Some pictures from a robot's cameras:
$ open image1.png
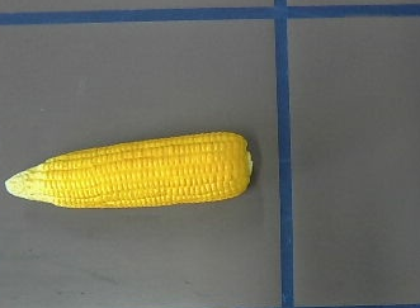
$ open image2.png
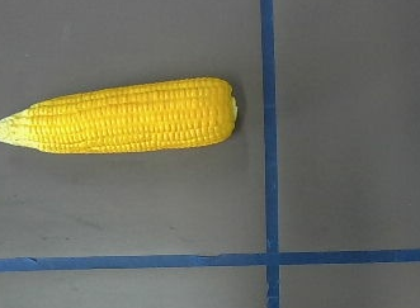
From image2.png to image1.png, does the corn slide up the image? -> no
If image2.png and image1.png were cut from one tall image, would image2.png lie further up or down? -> down
